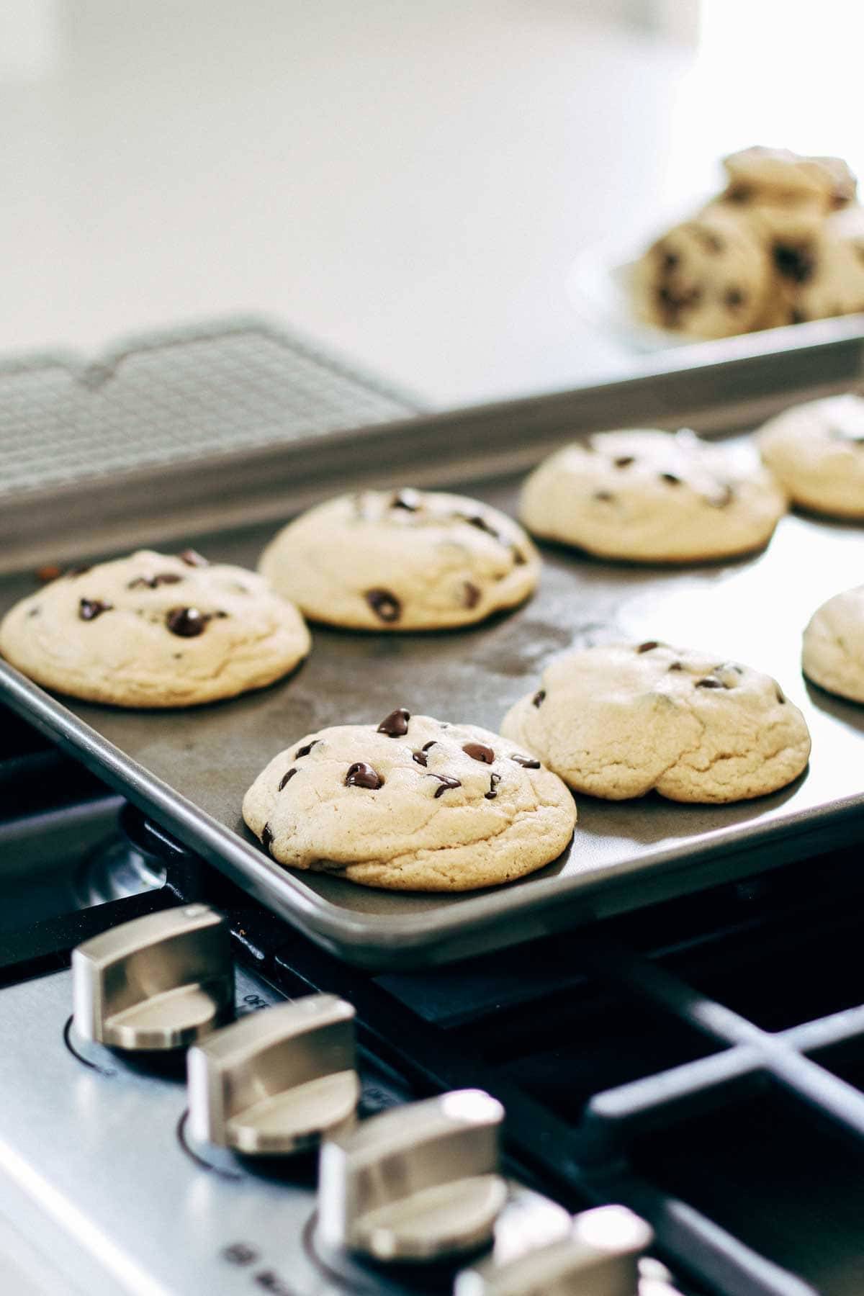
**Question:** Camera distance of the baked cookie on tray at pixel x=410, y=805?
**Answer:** 734 mm

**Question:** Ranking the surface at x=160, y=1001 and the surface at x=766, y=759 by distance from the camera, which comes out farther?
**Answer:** The surface at x=766, y=759

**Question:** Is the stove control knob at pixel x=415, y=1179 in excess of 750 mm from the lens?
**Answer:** No

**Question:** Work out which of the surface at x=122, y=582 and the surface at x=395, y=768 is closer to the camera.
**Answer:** The surface at x=395, y=768

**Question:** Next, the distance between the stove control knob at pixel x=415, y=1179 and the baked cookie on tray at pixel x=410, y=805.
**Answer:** 197 mm

